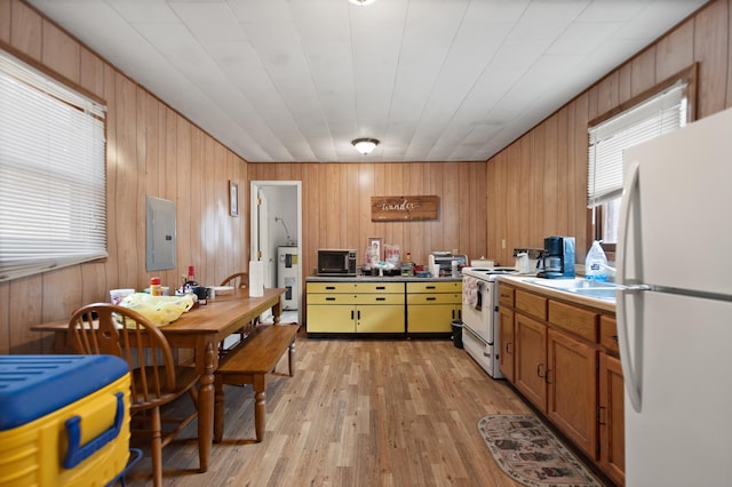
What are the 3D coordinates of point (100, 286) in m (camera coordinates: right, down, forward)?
(-1.66, 0.27, 2.19)

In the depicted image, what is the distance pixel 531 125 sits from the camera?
11.4 feet

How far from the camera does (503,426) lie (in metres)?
2.25

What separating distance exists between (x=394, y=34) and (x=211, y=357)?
1.97 meters

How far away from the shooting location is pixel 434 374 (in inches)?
125

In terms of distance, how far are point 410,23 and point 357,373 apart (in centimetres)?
273

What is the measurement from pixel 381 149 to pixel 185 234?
7.79 ft

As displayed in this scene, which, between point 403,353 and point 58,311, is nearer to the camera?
point 58,311

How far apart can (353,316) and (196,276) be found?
1879mm

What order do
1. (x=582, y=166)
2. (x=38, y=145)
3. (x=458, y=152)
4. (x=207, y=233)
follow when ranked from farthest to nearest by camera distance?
(x=458, y=152), (x=207, y=233), (x=582, y=166), (x=38, y=145)

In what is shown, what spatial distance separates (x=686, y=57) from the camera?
1843 millimetres

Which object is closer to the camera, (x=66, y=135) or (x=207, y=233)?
(x=66, y=135)

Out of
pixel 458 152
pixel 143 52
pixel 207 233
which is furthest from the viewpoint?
pixel 458 152

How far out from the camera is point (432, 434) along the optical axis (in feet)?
7.07

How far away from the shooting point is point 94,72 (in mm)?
2145

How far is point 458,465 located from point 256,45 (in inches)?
102

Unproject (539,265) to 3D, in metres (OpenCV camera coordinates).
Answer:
(1.47, 0.19, 2.98)

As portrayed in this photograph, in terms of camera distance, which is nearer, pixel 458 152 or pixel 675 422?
pixel 675 422

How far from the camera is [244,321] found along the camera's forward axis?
2.12 m

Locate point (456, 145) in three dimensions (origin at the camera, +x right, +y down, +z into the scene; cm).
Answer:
(108, -116, 417)

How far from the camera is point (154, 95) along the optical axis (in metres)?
2.75

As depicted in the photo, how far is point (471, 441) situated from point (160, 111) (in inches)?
130

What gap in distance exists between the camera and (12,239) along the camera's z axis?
5.32 feet
